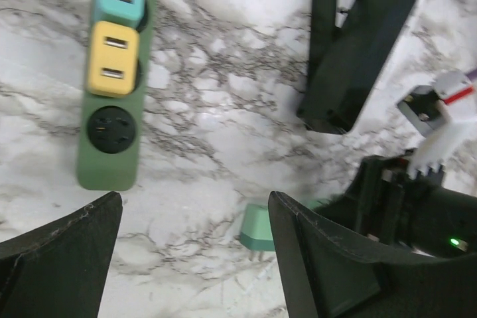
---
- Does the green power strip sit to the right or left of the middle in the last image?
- left
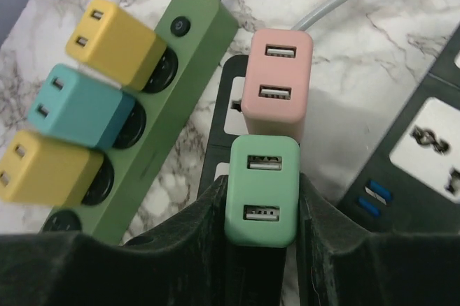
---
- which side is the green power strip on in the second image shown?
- left
